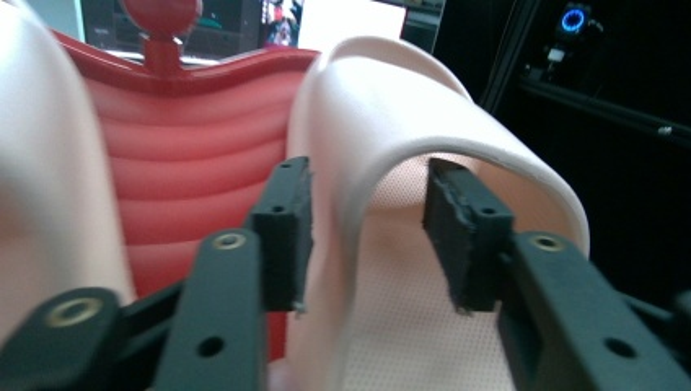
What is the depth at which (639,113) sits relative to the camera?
861 millimetres

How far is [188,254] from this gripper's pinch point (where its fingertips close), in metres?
0.086

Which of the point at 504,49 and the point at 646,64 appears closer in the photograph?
the point at 646,64

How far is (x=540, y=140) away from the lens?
3.640 ft

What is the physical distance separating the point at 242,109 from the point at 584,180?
1.103 m

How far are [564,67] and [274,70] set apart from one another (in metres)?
1.138

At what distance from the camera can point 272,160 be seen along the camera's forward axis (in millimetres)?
180

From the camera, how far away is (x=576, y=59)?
1.030 metres

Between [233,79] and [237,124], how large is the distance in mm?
28

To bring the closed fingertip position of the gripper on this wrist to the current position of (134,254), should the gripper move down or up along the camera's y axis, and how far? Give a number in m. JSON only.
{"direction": "down", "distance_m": 0.028}

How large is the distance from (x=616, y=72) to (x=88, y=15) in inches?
61.90

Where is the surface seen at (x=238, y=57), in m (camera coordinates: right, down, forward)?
(-0.060, -0.077, 0.196)

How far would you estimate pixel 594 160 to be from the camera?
977 millimetres

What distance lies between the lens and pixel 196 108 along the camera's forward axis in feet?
0.575

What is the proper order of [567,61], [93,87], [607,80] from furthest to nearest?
[567,61], [607,80], [93,87]

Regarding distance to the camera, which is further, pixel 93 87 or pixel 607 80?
pixel 607 80

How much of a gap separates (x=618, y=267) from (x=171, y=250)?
1.157 m

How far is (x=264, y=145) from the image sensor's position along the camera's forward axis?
0.182 metres

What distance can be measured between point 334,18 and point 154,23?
1.403 meters

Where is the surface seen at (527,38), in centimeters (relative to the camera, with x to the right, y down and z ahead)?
(54.7, -47.5, 105.8)

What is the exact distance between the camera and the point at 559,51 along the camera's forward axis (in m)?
1.040

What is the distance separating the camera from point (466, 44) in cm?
109.4

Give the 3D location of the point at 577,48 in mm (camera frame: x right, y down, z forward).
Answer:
(675, -430, 1020)

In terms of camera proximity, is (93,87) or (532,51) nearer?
(93,87)

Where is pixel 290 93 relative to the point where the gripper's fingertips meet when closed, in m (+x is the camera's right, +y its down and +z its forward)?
(-0.036, -0.054, 0.095)

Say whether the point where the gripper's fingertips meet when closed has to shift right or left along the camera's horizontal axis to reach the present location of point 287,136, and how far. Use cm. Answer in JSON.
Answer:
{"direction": "left", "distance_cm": 3.5}

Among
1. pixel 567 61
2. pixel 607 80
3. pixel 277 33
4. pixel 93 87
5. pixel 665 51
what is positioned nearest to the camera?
pixel 93 87
